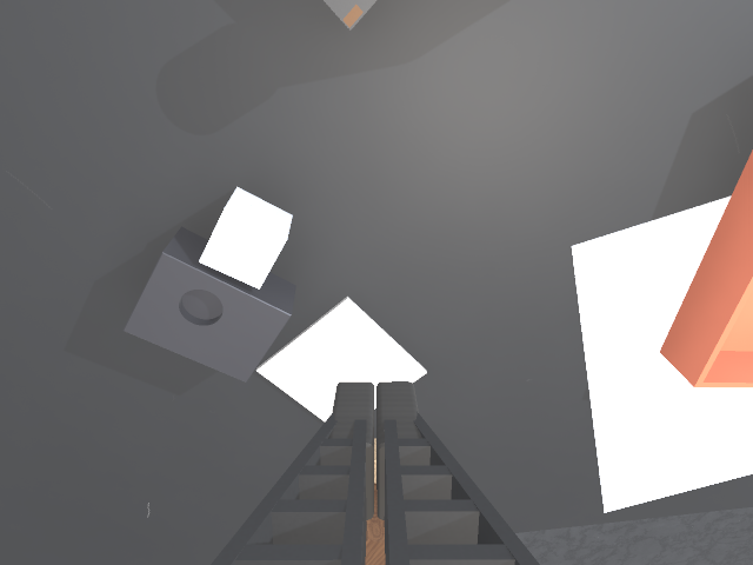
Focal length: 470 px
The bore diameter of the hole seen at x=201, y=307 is 2.4 cm.
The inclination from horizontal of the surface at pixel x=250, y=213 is 89 deg.
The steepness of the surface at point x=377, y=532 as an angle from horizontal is 90 deg.
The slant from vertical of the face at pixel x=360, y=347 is 90 deg.
